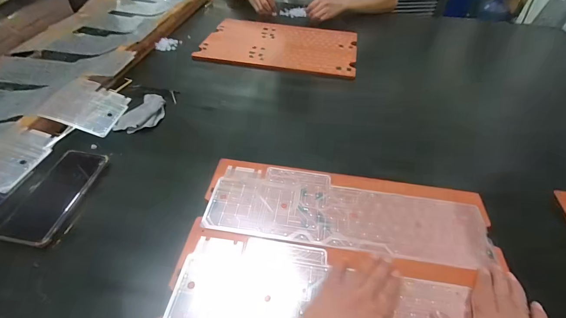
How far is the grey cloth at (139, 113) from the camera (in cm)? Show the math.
Edges: (113, 131), (154, 94)
True span ≈ 11.5 cm
Apparent span = √((154 − 113)² + (131 − 94)²) = 55 px
Focal length ≈ 300 px
Distance from the camera = focal length × true span / apparent span = 300 × 11.5 / 55 = 62.7 cm
